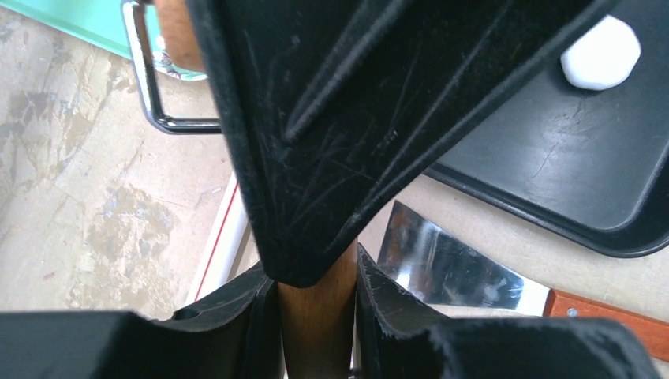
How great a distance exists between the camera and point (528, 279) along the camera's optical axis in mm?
248

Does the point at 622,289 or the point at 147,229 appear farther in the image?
the point at 147,229

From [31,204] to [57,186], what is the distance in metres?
0.035

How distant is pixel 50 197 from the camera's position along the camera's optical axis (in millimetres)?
329

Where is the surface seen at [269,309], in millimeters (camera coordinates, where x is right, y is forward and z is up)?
(-18, 87, -30)

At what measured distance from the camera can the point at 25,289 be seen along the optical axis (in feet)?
1.079

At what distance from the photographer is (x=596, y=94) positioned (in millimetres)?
248

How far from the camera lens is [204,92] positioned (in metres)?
0.304

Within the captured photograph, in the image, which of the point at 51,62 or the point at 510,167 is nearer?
the point at 510,167

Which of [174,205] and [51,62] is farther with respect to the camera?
[51,62]

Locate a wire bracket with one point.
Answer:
(150, 87)

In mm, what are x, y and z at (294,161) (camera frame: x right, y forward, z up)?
(-8, 61, 6)

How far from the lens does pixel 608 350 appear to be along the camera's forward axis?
3.2cm

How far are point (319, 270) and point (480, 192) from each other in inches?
7.75

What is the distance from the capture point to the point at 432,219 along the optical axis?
26.5cm

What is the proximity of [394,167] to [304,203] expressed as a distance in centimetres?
1.9

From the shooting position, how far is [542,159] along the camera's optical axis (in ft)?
0.829
